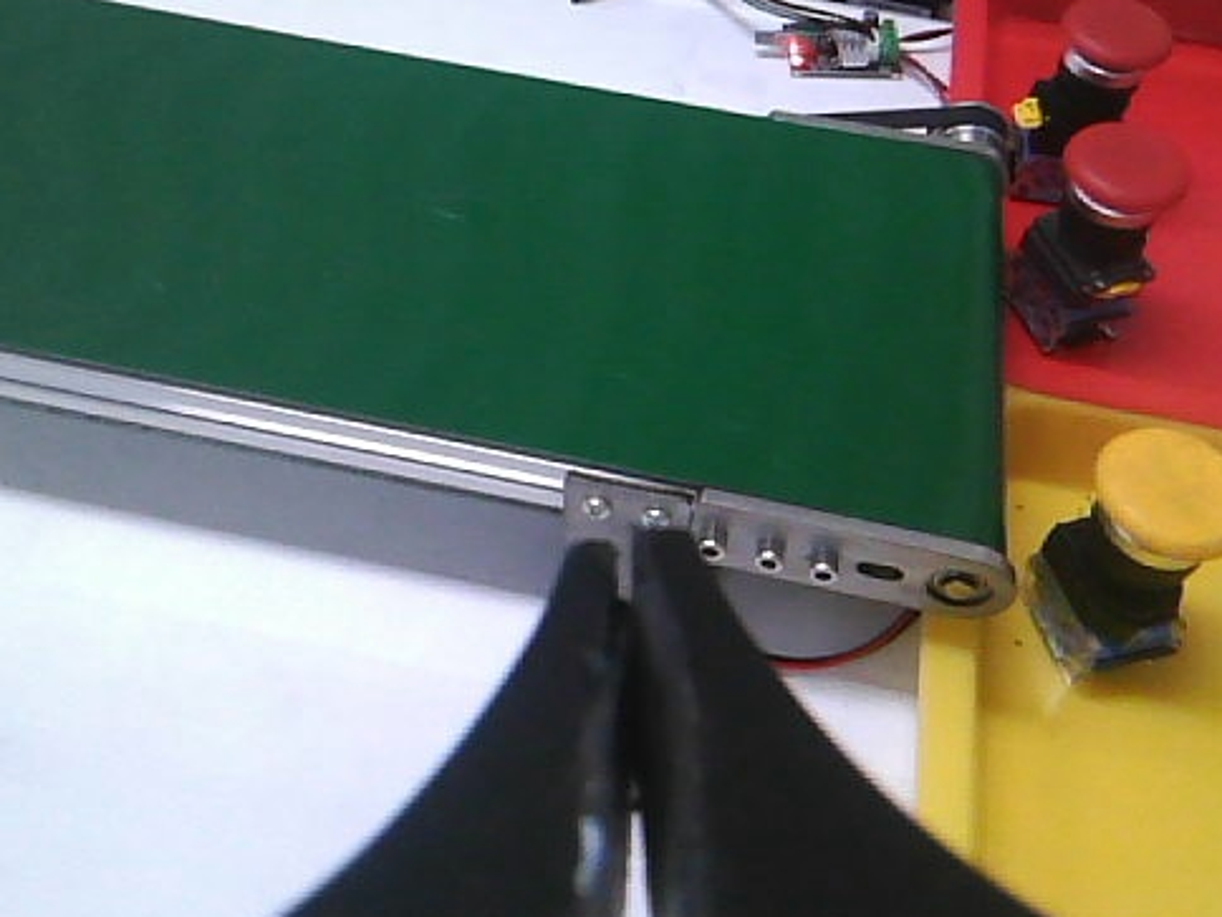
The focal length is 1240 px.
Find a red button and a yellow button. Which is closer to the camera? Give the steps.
Red button: at (1117, 31), depth ≈ 42.8 cm
Yellow button: at (1167, 488), depth ≈ 30.8 cm
Compare the depths: 30.8 < 42.8
Closer to the camera: yellow button
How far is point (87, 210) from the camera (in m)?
0.365
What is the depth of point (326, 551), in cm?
37.3
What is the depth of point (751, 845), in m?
0.068
